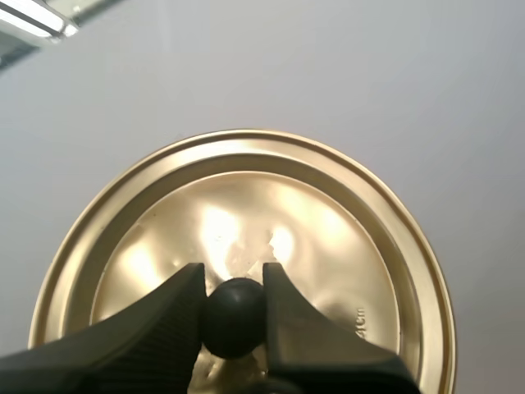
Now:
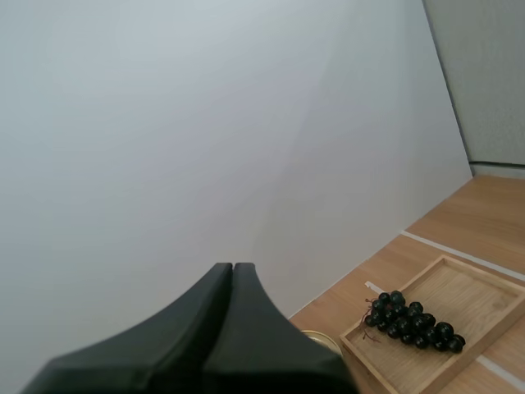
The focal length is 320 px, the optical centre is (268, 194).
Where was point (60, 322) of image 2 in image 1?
out of view
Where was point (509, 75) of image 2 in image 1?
out of view
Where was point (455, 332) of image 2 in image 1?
out of view
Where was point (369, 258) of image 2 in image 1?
out of view
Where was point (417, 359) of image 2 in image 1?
out of view
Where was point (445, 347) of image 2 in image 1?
out of view
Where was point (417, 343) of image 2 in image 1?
out of view
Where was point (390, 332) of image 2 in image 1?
out of view
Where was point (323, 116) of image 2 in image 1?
out of view
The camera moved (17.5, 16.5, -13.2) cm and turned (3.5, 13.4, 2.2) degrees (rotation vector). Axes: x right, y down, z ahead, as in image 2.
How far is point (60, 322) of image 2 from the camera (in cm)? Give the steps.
Match in image 1: out of view, so can't triangulate
Depth ≈ 53.1 cm
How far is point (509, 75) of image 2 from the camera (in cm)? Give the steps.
Match in image 1: out of view, so can't triangulate
Depth ≈ 61.9 cm
